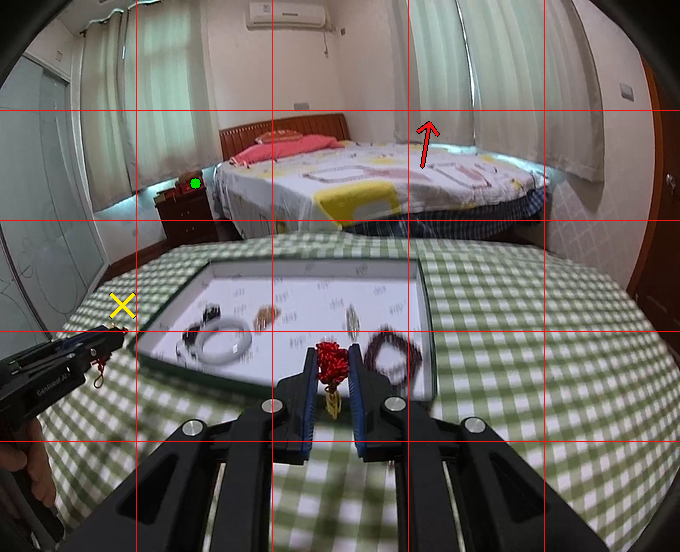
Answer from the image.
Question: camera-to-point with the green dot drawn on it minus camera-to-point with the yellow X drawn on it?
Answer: about 1.444 meters

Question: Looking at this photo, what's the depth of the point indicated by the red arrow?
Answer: about 1.515 meters

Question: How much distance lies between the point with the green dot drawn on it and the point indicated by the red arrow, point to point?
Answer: about 1.912 meters

